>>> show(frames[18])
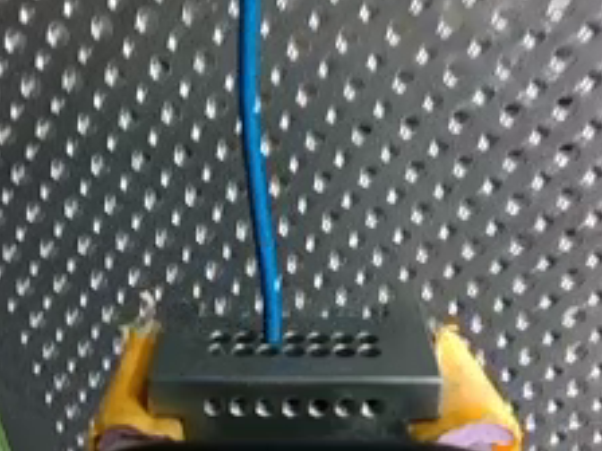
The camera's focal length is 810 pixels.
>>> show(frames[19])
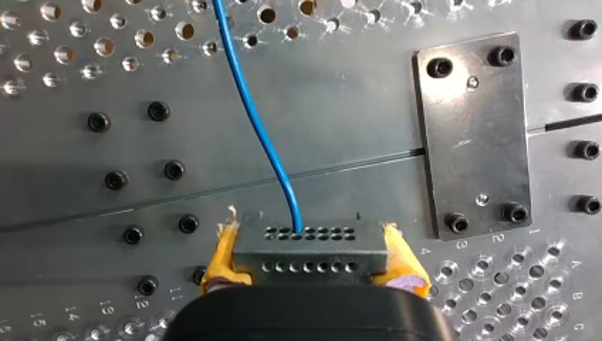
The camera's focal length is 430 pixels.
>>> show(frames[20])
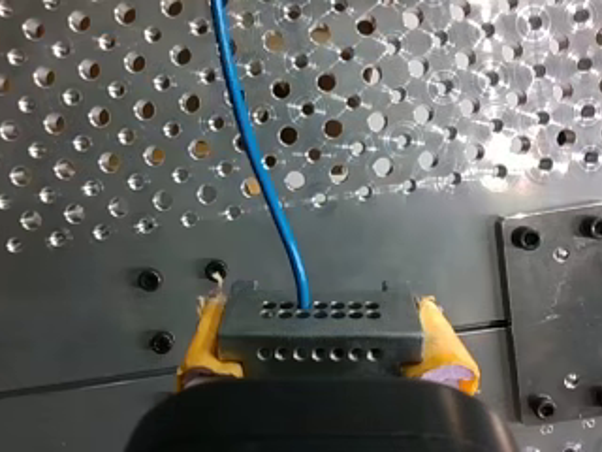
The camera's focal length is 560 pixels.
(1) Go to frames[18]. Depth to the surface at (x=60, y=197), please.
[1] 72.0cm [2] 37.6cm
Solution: 2
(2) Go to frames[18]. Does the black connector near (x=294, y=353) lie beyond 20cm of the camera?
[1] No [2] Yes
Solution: 1
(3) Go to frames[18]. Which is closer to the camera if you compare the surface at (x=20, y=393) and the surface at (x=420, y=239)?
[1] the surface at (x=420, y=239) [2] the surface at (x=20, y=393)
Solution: 1
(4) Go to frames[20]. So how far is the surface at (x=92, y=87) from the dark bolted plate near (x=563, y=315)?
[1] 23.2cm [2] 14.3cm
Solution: 1
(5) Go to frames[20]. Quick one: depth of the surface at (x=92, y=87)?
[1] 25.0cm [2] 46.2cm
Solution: 1
